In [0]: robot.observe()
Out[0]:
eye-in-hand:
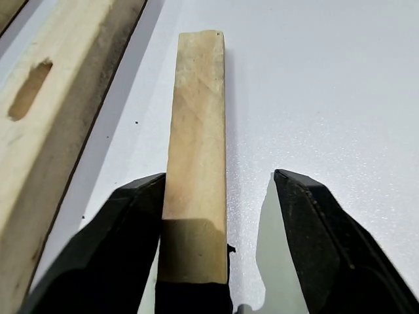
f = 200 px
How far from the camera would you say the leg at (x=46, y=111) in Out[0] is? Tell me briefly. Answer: Around 10.8 centimetres.
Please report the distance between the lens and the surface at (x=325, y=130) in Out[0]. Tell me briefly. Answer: Roughly 12.1 centimetres.
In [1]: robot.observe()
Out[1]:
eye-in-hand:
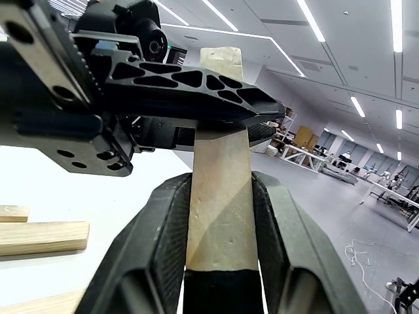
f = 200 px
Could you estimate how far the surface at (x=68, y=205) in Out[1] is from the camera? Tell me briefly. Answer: About 33.8 centimetres from the camera.
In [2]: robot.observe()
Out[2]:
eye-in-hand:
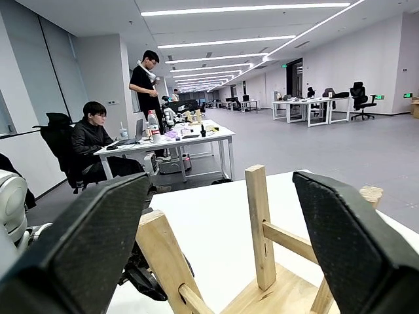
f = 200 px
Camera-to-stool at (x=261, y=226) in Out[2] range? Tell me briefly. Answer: About 28.7 centimetres.
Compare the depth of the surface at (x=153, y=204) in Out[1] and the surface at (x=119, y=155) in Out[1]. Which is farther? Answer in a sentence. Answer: My answer is the surface at (x=119, y=155) in Out[1].
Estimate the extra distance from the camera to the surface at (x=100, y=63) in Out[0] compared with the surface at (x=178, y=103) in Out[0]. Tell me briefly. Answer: Just about 2.5 centimetres.
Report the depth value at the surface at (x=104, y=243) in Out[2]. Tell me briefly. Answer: About 6.6 centimetres.
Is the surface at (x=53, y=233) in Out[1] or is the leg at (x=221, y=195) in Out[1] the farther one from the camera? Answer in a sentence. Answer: The surface at (x=53, y=233) in Out[1] is farther.
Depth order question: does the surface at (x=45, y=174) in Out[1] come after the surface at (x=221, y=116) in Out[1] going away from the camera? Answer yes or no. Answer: Yes.
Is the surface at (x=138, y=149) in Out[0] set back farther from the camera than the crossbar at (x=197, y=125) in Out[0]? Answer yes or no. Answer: Yes.
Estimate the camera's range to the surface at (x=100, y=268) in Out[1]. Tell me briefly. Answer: Somewhere near 5.4 centimetres.
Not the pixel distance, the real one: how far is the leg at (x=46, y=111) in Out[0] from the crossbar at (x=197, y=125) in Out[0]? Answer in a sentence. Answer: My estimate is 8.3 centimetres.
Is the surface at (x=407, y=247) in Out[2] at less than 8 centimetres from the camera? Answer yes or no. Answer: Yes.
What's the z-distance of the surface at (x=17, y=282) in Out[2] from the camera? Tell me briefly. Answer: 4.3 centimetres or so.
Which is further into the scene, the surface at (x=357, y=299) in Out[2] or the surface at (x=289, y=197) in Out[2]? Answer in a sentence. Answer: That's the surface at (x=289, y=197) in Out[2].
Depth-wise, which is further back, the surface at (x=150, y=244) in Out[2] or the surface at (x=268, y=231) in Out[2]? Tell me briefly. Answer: Farther: the surface at (x=268, y=231) in Out[2]
